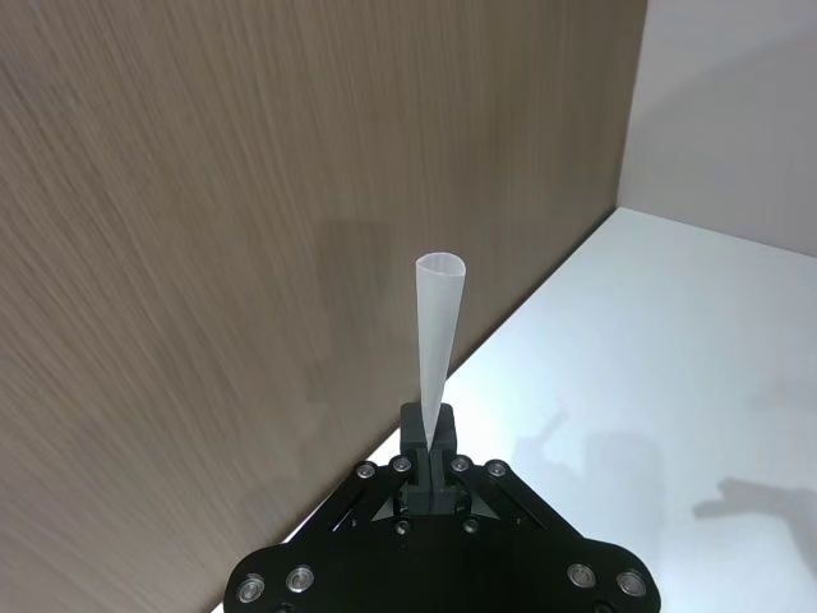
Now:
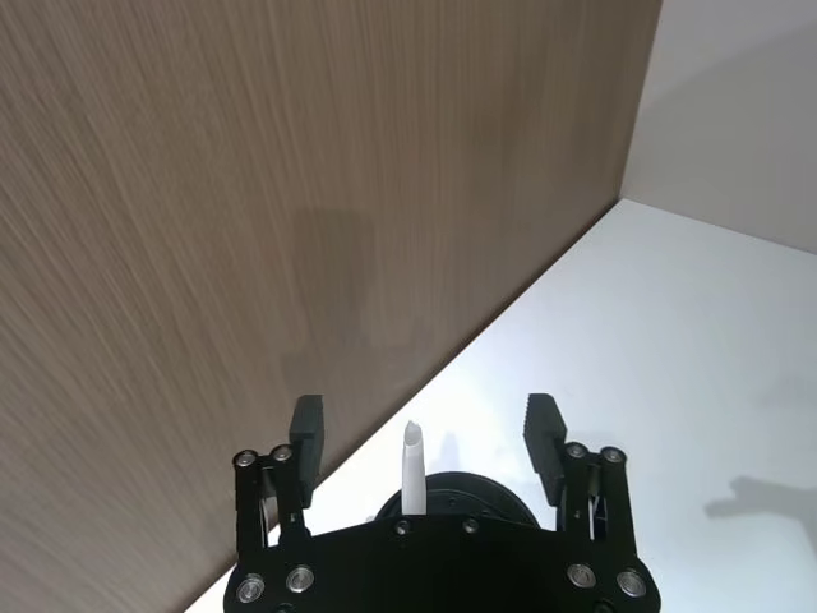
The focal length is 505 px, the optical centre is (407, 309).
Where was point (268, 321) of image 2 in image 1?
[273, 347]
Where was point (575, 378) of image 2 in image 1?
[571, 386]
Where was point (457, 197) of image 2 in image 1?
[448, 220]
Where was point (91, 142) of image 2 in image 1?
[108, 208]
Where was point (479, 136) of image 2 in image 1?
[466, 163]
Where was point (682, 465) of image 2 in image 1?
[674, 468]
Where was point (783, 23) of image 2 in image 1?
[764, 34]
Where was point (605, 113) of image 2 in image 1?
[595, 127]
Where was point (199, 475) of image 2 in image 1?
[216, 489]
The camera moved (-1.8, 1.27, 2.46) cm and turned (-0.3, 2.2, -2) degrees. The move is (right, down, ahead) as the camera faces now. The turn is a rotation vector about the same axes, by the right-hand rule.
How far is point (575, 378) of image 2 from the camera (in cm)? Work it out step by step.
Same point in image 1: (571, 386)
Lens distortion: small
Corrected for the turn = (571, 386) rotated by (0.3, -2.2, 2) degrees = (547, 388)
Shift in x = 547 - 575 = -28 px
Pixels from centre = 547 - 407 = 140 px
Depth = (focal length × move right - pixels from centre × move ahead) / shift = (505 × (-1.8) - 140 × 2.46) / (-28) = (-909 - 344.4) / (-28) = -1253.4 / (-28) = 44.8 cm
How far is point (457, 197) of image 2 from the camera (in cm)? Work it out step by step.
Same point in image 1: (448, 220)
Lens distortion: small
Corrected for the turn = (448, 220) rotated by (0.3, -2.2, 2) degrees = (432, 219)
Shift in x = 432 - 457 = -25 px
Pixels from centre = 432 - 407 = 25 px
Depth = (focal length × move right - pixels from centre × move ahead) / shift = (505 × (-1.8) - 25 × 2.46) / (-25) = (-909 - 61.5) / (-25) = -970.5 / (-25) = 38.8 cm
